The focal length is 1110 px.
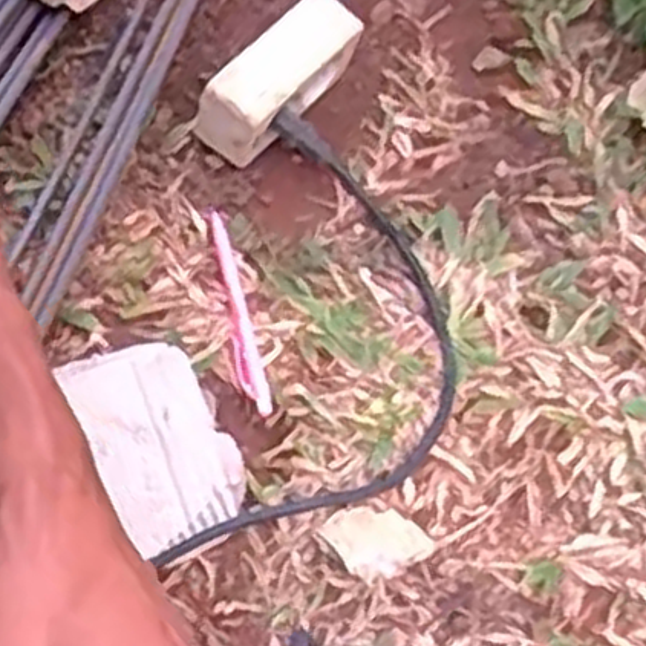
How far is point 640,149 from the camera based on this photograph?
0.722 metres

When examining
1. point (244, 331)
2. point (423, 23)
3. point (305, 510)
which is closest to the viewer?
point (305, 510)

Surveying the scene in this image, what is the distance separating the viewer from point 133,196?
2.223 ft

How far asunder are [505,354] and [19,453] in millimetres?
340

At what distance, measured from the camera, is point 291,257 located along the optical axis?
662 millimetres

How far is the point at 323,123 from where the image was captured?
2.419ft

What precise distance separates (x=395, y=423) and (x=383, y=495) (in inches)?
1.60

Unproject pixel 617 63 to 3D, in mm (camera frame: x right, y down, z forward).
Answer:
(185, -164, 756)

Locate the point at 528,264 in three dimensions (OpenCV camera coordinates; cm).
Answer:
(11.8, -3.3, 67.5)

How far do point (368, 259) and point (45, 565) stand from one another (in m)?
0.346

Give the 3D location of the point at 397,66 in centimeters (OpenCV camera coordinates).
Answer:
(4.6, -16.6, 75.4)

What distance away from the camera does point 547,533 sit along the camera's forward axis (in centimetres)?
59.6

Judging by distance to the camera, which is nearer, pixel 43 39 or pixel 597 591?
pixel 597 591

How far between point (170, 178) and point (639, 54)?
0.307 metres

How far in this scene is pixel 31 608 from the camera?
1.151ft

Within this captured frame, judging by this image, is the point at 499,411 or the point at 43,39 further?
the point at 43,39

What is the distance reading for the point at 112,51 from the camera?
2.439ft

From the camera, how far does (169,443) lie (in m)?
0.586

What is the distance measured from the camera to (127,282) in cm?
64.4

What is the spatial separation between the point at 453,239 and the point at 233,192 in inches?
5.38

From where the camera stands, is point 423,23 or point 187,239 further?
point 423,23

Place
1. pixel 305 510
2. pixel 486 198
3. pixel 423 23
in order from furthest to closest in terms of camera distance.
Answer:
pixel 423 23 → pixel 486 198 → pixel 305 510

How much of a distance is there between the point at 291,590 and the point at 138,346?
157mm
